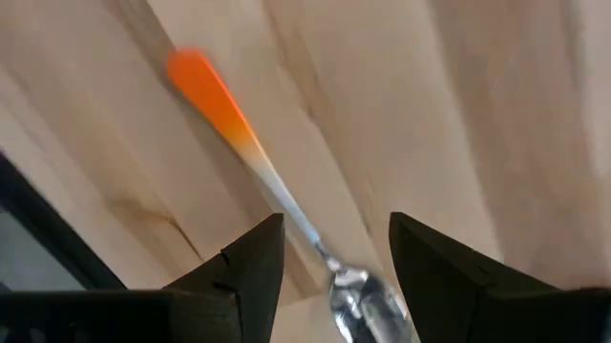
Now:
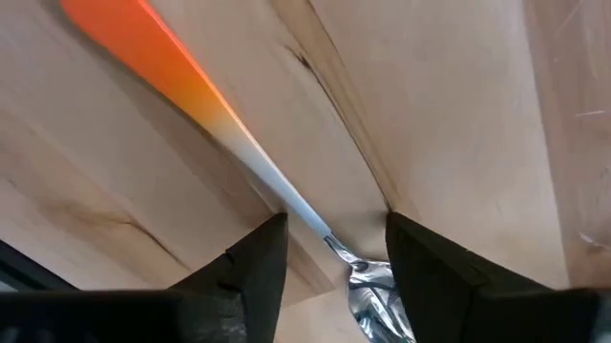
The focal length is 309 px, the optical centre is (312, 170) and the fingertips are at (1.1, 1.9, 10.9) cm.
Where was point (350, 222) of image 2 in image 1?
[335, 231]
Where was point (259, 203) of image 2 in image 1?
[266, 209]
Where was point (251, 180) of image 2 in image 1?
[263, 192]
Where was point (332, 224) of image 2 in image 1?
[321, 231]
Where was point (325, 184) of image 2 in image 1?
[316, 197]
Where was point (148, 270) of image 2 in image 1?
[175, 265]
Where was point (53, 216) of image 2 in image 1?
[115, 211]
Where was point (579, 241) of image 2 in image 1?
[515, 252]
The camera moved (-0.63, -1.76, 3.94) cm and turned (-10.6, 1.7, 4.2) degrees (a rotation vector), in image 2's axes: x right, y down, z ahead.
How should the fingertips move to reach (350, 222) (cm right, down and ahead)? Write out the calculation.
In image 1: (335, 231)
Lens distortion: small
With the camera's turn undone = (335, 231) rotated by (10.6, -1.7, -4.2) degrees = (328, 172)
Disparity in y = 172 - 222 = -50 px
Pixels from centre = 172 - 170 = 2 px
Depth = (focal length · move down - pixels from centre · move ahead) / disparity = (309 · (-1.76) - 2 · 3.94) / (-50) = (-543.84 - 7.88) / (-50) = -551.72 / (-50) = 11.0 cm
Right of the camera = (x - centre x) · depth / focal length = (350 - 312) · 11.0 / 309 = 1.4 cm
Down from the camera = (y - centre y) · depth / focal length = (222 - 170) · 11.0 / 309 = 1.9 cm
Offset = (right, down, depth) - fingertips = (1.4, 1.9, 11.0) - (1.1, 1.9, 10.9) = (0.3, 0.0, 0.1) cm
Is that point where the fingertips would close? yes
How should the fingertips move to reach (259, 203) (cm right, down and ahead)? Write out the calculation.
In image 1: (266, 209)
Lens distortion: small
With the camera's turn undone = (266, 209) rotated by (10.6, -1.7, -4.2) degrees = (258, 155)
Disparity in y = 155 - 203 = -48 px
Pixels from centre = 155 - 170 = -15 px
Depth = (focal length · move down - pixels from centre · move ahead) / disparity = (309 · (-1.76) - (-15) · 3.94) / (-48) = (-543.84 - (-59.1)) / (-48) = -484.74 / (-48) = 10.1 cm
Right of the camera = (x - centre x) · depth / focal length = (259 - 312) · 10.1 / 309 = -1.7 cm
Down from the camera = (y - centre y) · depth / focal length = (203 - 170) · 10.1 / 309 = 1.1 cm
Offset = (right, down, depth) - fingertips = (-1.7, 1.1, 10.1) - (1.1, 1.9, 10.9) = (-2.8, -0.8, -0.8) cm
Is that point where the fingertips would close? maybe
